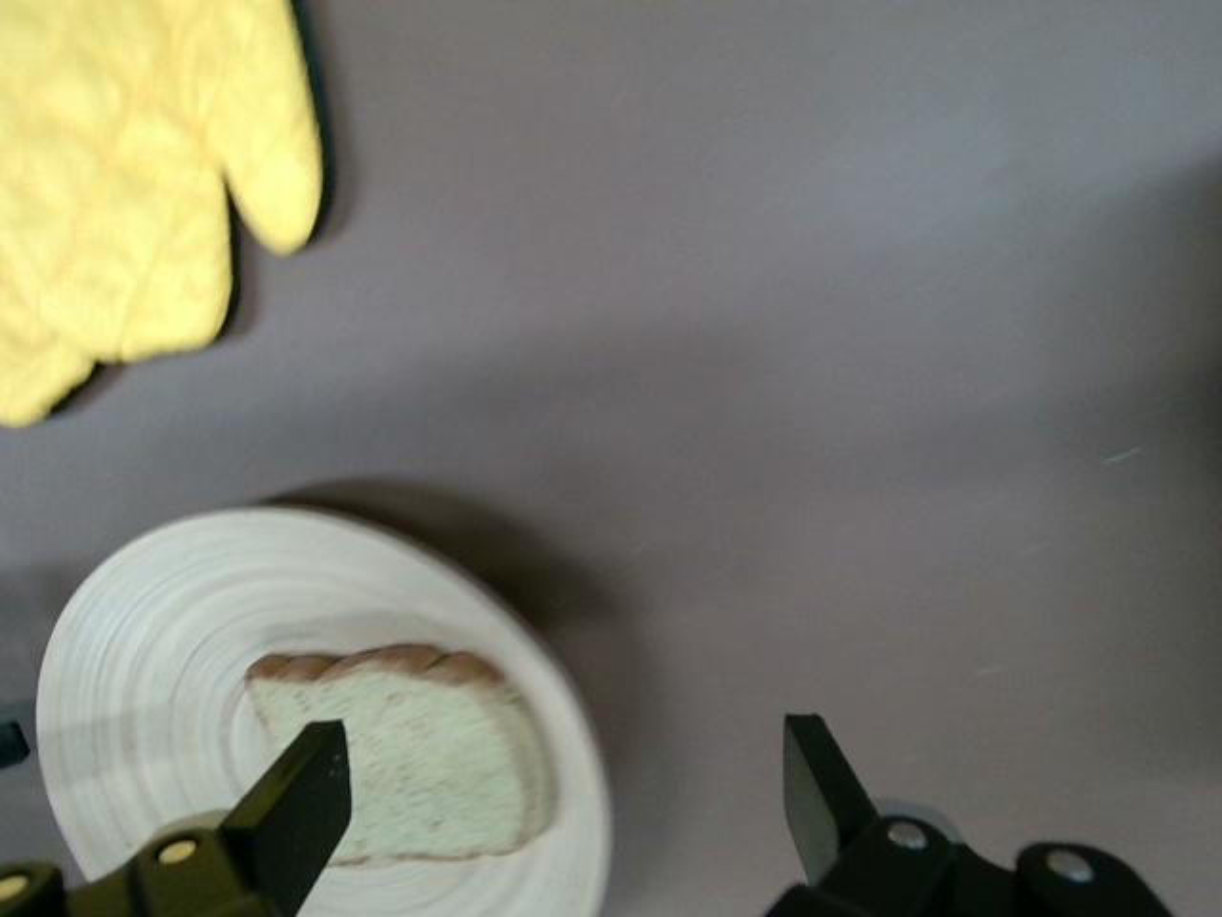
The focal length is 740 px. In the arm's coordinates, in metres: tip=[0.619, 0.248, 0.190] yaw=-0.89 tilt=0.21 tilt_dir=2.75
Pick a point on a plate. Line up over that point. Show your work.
Plate: at (149, 734)
Going straight down, the gripper lands at: (661, 504)
Gap right in the image ≈ -0.269 m
Gap up in the image ≈ -0.130 m
Image right, in the arm's axes = (cos(yaw), sin(yaw)) = (cos(-0.89), sin(-0.89)) = (0.629, -0.777)
Image up, in the arm's axes = (-sin(yaw), cos(yaw)) = (0.777, 0.629)
Move = gap right × image right + gap up × image up = -0.269 × (0.629, -0.777) + (-0.130) × (0.777, 0.629) = (-0.270, 0.127) m
Target = tip + move = (0.619, 0.248) + (-0.270, 0.127) = (0.349, 0.375) m
Length of the move = √((-0.270)² + 0.127²) = 0.298 m
Lined up already (within 0.02 m)? 0.298 ≥ 0.02, so no
